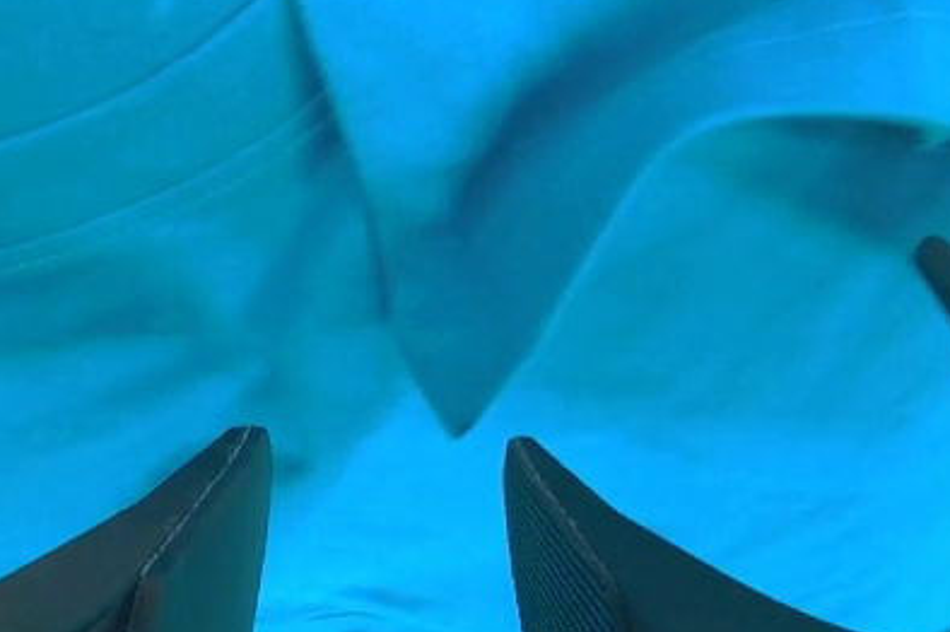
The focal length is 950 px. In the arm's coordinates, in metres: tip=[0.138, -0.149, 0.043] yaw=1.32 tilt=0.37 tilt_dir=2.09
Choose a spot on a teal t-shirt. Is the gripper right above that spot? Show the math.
Teal t-shirt: at (396, 114)
Going straight down, the gripper lands at: (333, 345)
Gap right in the picture ≈ 0.009 m
Gap up in the picture ≈ 0.048 m
Picture right, in the arm's axes = (cos(yaw), sin(yaw)) = (cos(1.32), sin(1.32)) = (0.248, 0.969)
Picture up, in the arm's axes = (-sin(yaw), cos(yaw)) = (-0.969, 0.248)
Move = gap right * picture right + gap up * picture up = 0.009 * (0.248, 0.969) + 0.048 * (-0.969, 0.248) = (-0.044, 0.021) m
New position = tip + move = (0.138, -0.149) + (-0.044, 0.021) = (0.094, -0.128) m
Distance to move = sqrt((-0.044)^2 + 0.021^2) = 0.049 m
Lined up (within 0.02 m)? 0.049 >= 0.02, so no
